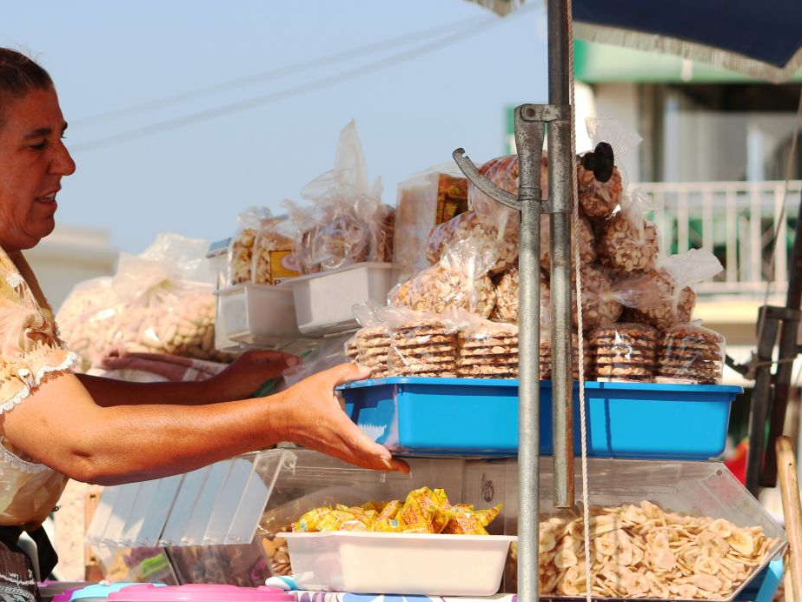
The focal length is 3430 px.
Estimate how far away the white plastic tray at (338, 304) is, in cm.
479.6
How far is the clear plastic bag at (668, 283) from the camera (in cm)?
443.4
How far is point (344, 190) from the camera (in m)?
4.85
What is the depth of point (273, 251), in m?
4.99
